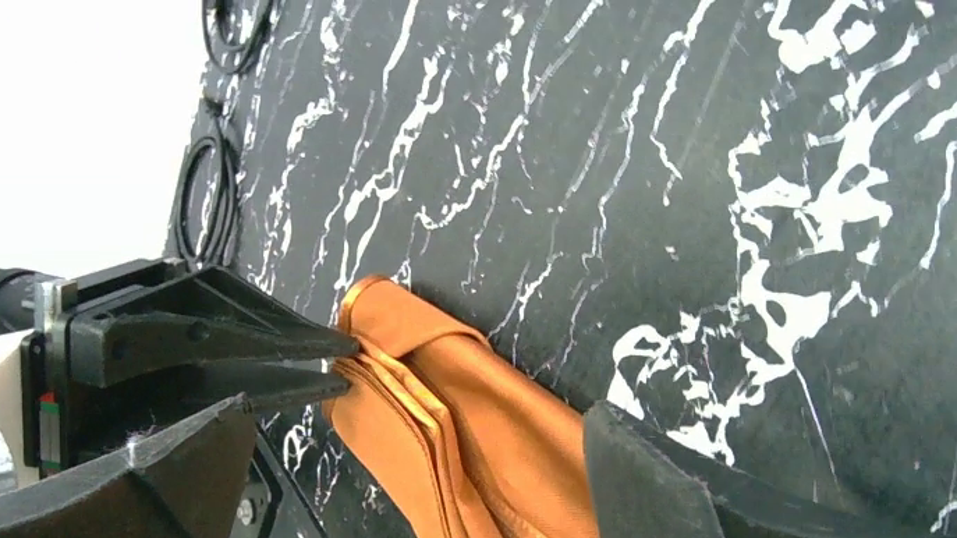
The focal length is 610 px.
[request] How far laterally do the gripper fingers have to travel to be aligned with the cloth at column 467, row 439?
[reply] Right: 1.8 centimetres.
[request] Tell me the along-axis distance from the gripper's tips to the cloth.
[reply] Approximately 5.6 centimetres.
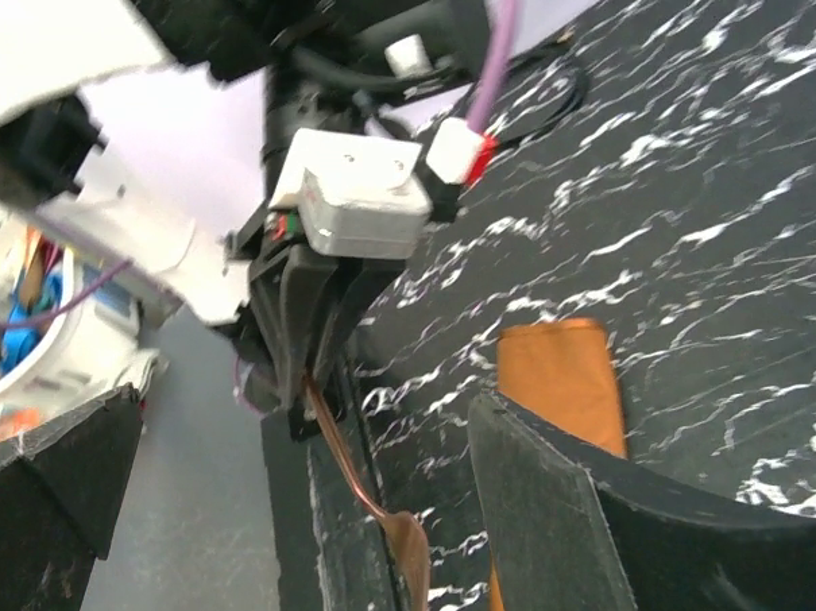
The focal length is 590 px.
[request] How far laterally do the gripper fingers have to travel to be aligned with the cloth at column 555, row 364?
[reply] Right: 19.3 centimetres.
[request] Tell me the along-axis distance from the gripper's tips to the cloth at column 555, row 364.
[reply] Approximately 19.9 centimetres.
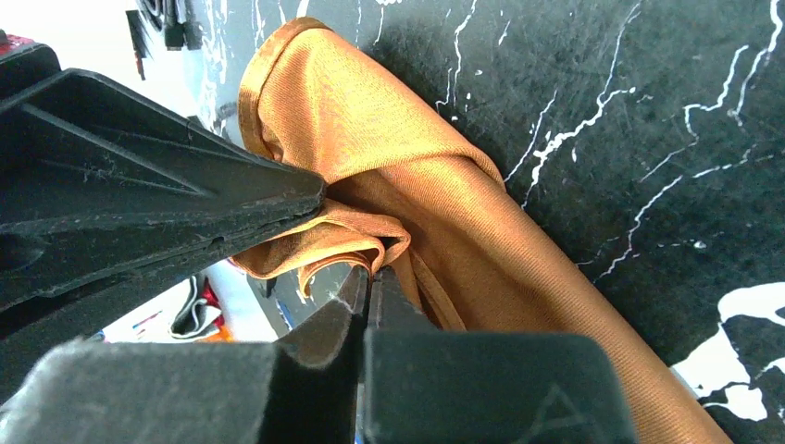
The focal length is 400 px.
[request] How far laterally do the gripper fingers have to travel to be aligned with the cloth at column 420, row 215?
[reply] Right: 1.7 centimetres.
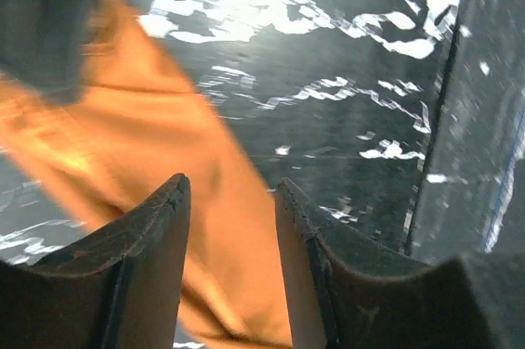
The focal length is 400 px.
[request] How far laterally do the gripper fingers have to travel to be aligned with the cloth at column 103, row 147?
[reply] Left: 6.4 centimetres.
